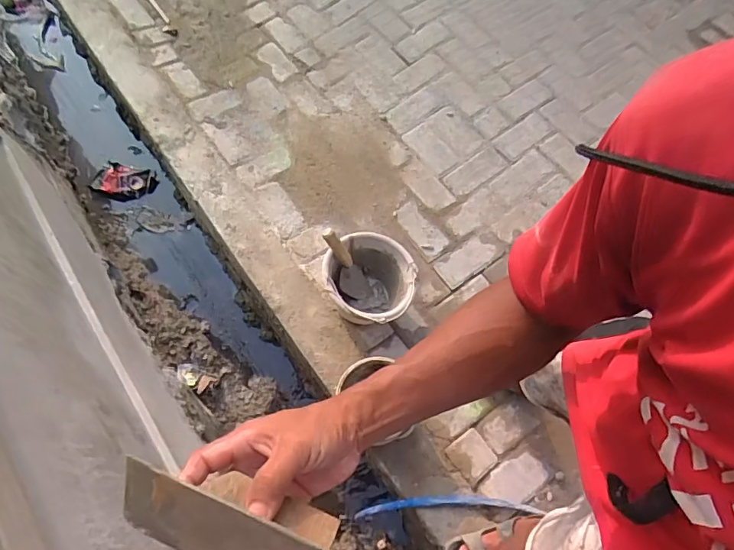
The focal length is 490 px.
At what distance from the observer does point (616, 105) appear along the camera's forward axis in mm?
1521

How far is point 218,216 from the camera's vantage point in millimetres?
1393

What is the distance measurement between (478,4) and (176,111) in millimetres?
1031

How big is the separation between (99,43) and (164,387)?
1208mm

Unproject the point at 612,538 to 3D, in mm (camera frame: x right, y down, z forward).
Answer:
(288, 310, 575)

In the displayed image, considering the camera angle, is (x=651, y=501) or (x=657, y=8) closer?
(x=651, y=501)

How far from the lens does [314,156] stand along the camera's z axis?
58.81 inches

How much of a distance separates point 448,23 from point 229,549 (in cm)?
162.8

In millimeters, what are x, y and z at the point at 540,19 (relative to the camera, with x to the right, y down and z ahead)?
(558, -825, 1581)

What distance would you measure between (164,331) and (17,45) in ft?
4.601

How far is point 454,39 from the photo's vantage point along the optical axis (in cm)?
154.6

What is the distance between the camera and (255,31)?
1.647m

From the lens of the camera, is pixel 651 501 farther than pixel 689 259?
Yes

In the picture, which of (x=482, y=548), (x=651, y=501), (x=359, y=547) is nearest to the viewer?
(x=651, y=501)

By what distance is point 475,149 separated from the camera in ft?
4.801

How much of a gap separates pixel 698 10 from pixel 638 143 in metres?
1.824

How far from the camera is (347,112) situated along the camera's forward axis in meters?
1.532

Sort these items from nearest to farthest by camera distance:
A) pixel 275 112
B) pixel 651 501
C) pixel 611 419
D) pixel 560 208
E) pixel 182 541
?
pixel 182 541 → pixel 560 208 → pixel 651 501 → pixel 611 419 → pixel 275 112

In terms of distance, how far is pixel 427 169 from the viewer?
57.10 inches

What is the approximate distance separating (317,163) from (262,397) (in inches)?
29.38

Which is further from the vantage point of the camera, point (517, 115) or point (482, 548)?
point (517, 115)

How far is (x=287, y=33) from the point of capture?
1.608 m

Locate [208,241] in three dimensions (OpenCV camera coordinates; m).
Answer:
(-0.544, -0.117, 1.681)
